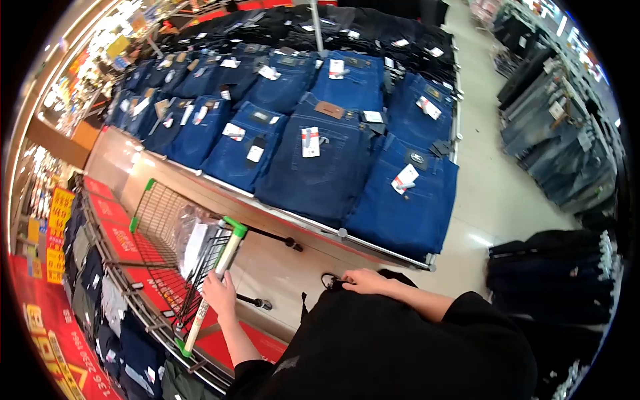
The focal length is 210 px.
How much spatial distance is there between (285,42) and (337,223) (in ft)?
3.27

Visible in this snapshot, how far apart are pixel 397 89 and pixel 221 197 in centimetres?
149.1

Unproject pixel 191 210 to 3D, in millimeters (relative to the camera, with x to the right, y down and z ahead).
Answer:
(-695, 17, 970)

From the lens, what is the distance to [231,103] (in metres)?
0.74

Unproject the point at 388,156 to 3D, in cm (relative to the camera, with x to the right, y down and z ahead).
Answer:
(20.6, -15.1, 56.7)

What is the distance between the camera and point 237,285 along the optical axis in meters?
1.30

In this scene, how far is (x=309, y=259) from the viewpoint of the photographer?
1332 millimetres

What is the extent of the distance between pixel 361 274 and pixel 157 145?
3.580ft

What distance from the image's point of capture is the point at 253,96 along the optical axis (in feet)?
2.38

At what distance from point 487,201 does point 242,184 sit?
184.9cm

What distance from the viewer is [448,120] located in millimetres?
640

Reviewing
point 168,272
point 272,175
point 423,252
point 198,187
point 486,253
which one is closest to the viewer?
point 423,252

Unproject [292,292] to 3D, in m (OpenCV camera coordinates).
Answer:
(-0.172, 0.554, 1.262)

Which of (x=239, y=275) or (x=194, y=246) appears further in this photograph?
(x=239, y=275)

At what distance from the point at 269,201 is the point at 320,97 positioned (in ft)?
1.38

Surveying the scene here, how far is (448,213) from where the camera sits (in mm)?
534

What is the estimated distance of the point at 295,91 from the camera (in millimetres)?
707

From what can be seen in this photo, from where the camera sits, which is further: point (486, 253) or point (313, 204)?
point (486, 253)

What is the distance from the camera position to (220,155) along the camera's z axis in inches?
27.59

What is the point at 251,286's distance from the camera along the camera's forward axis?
1.29 m

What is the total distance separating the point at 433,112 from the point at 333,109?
1.253 feet

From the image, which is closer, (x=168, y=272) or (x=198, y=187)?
(x=168, y=272)

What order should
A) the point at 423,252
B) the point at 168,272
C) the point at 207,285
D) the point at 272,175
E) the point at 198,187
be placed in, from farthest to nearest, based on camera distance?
the point at 198,187 > the point at 168,272 > the point at 272,175 > the point at 423,252 > the point at 207,285
